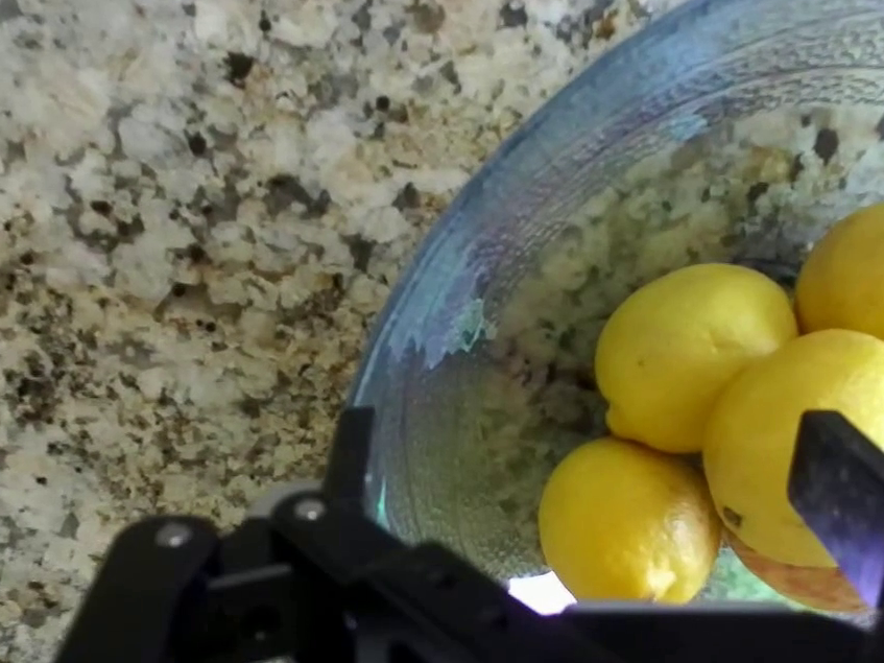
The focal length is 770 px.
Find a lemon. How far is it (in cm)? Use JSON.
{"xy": [629, 522], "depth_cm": 24.4}
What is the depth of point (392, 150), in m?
0.257
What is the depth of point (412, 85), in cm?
24.8
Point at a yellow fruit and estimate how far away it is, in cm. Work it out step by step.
Location: (703, 322)
Opposite edges: (613, 431), (751, 269)
Span in the image = √((751 - 613)² + (431 - 269)²) = 213 px
Physical span ≈ 6.8 cm
Depth = focal length · physical span / span in the image = 770 · 6.8 / 213 = 24.6 cm
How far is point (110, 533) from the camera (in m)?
0.318
